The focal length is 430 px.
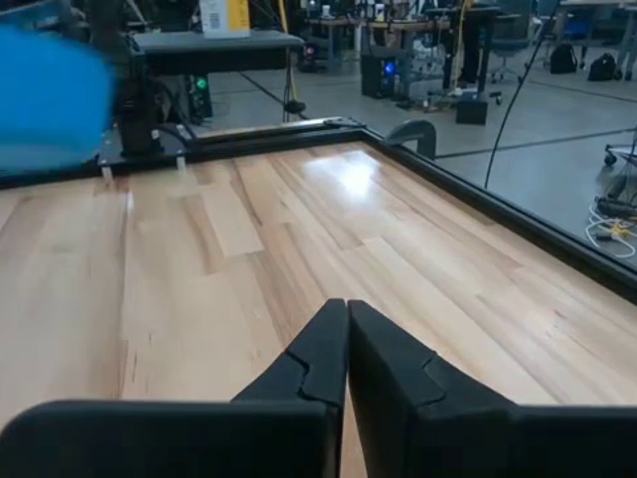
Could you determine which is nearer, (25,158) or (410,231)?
(25,158)

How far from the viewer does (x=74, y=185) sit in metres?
0.628

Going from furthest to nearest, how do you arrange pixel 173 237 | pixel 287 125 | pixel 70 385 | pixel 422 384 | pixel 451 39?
pixel 451 39 → pixel 287 125 → pixel 173 237 → pixel 70 385 → pixel 422 384

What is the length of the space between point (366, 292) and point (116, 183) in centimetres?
44.2

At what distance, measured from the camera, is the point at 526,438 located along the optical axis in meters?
0.035

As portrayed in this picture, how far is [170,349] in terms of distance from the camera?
12.46 inches

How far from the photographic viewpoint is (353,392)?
0.092m

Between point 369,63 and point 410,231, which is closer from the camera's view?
point 410,231

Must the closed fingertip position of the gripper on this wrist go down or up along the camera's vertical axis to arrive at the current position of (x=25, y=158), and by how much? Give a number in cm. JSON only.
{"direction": "up", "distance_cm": 6.4}

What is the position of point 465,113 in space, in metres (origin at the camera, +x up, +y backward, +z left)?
(1.076, -3.736, -1.257)

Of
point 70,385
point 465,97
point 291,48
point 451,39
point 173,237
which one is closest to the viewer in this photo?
point 70,385

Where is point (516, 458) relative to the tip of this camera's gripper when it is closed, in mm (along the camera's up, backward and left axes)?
(1, 73, -8)

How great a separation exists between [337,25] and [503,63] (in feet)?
5.776

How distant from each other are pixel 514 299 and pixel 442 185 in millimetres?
249

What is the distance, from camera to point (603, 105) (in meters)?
3.907

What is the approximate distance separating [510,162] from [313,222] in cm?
280.6

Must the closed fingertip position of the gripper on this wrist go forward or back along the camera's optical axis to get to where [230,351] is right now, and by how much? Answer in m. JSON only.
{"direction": "forward", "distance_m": 0.205}

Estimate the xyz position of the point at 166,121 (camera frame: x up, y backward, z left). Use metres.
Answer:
(0.217, -0.794, 0.280)

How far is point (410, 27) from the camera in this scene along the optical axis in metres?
3.983

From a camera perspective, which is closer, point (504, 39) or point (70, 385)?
point (70, 385)

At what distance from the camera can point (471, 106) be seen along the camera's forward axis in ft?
12.232

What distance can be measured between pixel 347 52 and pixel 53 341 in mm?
4898

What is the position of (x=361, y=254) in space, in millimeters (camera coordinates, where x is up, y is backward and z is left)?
(-15, -434, -43)

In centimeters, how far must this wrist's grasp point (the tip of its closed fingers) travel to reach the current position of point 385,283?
28.4

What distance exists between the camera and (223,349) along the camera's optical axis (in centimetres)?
31.5

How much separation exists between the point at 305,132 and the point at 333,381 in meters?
0.779

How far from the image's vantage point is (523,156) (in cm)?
303.6
